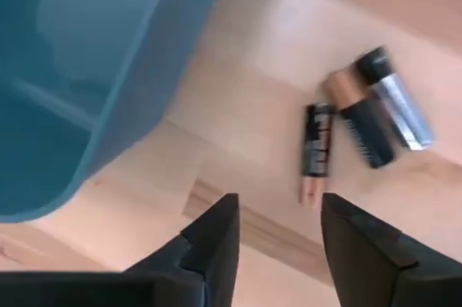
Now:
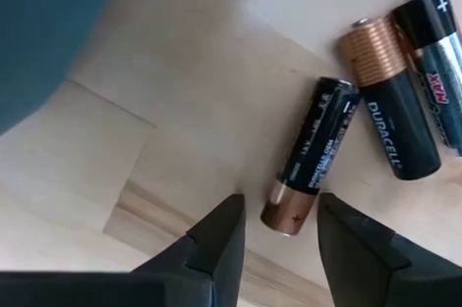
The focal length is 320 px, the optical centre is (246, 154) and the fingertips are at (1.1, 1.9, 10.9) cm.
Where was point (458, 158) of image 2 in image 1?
[411, 152]
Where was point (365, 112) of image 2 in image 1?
[344, 125]
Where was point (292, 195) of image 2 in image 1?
[304, 179]
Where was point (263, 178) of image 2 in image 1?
[285, 171]
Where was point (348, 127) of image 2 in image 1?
[337, 136]
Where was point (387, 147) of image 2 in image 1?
[361, 147]
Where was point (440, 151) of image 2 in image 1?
[397, 148]
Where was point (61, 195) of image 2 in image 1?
[157, 191]
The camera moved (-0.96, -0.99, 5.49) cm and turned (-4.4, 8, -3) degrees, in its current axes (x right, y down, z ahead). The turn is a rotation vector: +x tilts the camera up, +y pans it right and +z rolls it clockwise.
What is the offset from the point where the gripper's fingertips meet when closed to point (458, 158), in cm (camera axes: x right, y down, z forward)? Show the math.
In image 1: (411, 152)
Lens distortion: small
Corrected for the turn = (411, 152) rotated by (4.4, -8, 3) degrees = (359, 135)
Disparity in x = 359 - 458 = -99 px
Pixels from centre = 359 - 246 = 113 px
Depth = (focal length · move right - pixels from centre · move ahead) / disparity = (320 · (-0.96) - 113 · 5.49) / (-99) = (-307.2 - 620.37) / (-99) = -927.57 / (-99) = 9.4 cm
Right of the camera = (x - centre x) · depth / focal length = (458 - 246) · 9.4 / 320 = 6.2 cm
Down from the camera = (y - centre y) · depth / focal length = (158 - 154) · 9.4 / 320 = 0.1 cm
Offset = (right, down, depth) - fingertips = (6.2, 0.1, 9.4) - (1.1, 1.9, 10.9) = (5.1, -1.8, -1.5) cm
Would closing now pinch that exact spot? no
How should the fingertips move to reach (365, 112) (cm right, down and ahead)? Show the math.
In image 1: (344, 125)
Lens distortion: small
Corrected for the turn = (344, 125) rotated by (4.4, -8, 3) degrees = (299, 105)
Disparity in x = 299 - 365 = -66 px
Pixels from centre = 299 - 246 = 53 px
Depth = (focal length · move right - pixels from centre · move ahead) / disparity = (320 · (-0.96) - 53 · 5.49) / (-66) = (-307.2 - 290.97) / (-66) = -598.17 / (-66) = 9.1 cm
Right of the camera = (x - centre x) · depth / focal length = (365 - 246) · 9.1 / 320 = 3.4 cm
Down from the camera = (y - centre y) · depth / focal length = (112 - 154) · 9.1 / 320 = -1.2 cm
Offset = (right, down, depth) - fingertips = (3.4, -1.2, 9.1) - (1.1, 1.9, 10.9) = (2.3, -3.1, -1.8) cm
Would closing now pinch that exact spot? no
